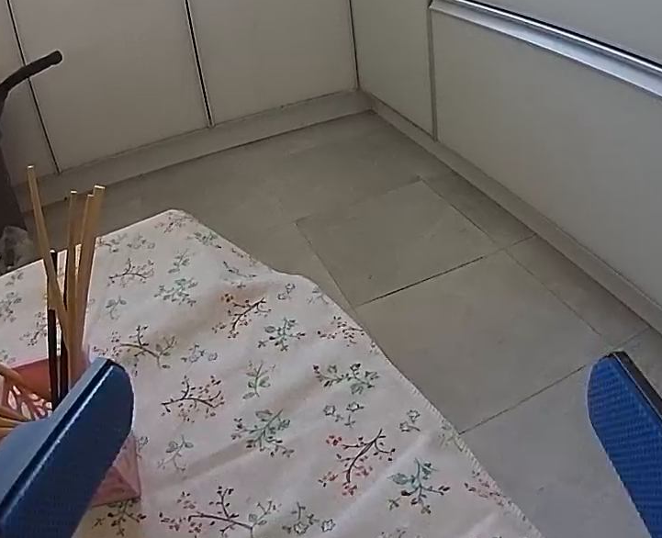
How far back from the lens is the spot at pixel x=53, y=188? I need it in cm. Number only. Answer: 129.1
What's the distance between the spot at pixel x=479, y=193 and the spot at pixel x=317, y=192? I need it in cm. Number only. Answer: 35.1
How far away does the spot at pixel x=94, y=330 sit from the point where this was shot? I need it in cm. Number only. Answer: 53.4
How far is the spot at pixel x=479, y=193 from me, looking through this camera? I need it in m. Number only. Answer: 1.141
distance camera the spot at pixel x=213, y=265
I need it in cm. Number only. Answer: 59.9
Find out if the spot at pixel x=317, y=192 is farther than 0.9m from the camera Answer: Yes.
